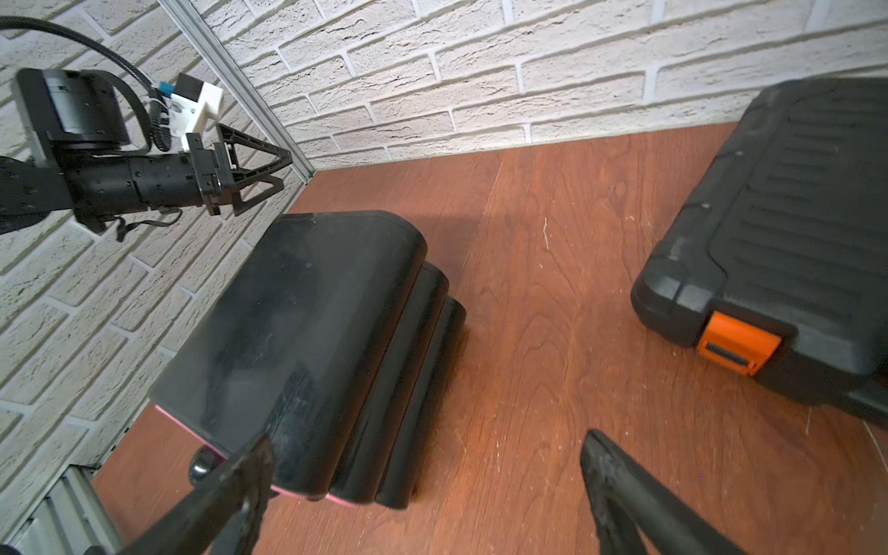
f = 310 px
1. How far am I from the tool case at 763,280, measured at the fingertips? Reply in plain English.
Something like 27.0 cm.
